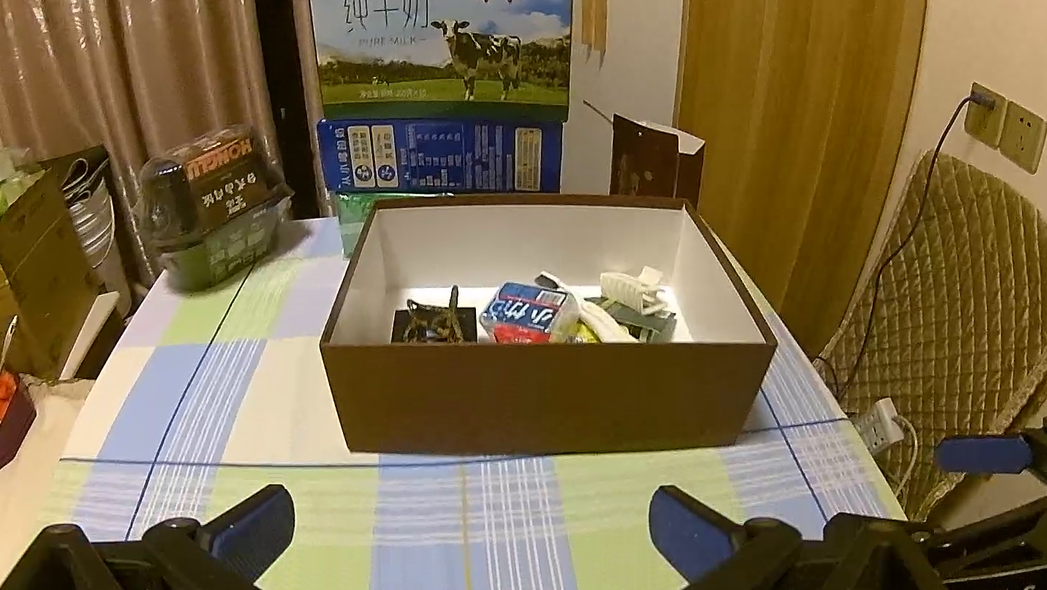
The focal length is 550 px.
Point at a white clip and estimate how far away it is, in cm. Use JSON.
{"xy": [633, 288], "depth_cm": 56.0}
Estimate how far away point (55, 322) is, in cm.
105.1
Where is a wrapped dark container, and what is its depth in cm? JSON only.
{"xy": [216, 207], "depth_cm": 60.0}
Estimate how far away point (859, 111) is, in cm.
70.2
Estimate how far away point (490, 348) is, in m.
0.379
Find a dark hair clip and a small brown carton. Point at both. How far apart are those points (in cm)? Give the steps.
Dark hair clip: pixel (436, 324), depth ≈ 50.9 cm
Small brown carton: pixel (655, 159), depth ≈ 61.2 cm
Gap in the image plane ≈ 33.3 cm
Depth gap = 61.2 - 50.9 = 10.3 cm
Total distance = √(gap in the image plane² + depth gap²) = √(33.3² + 10.3²) = 34.9 cm
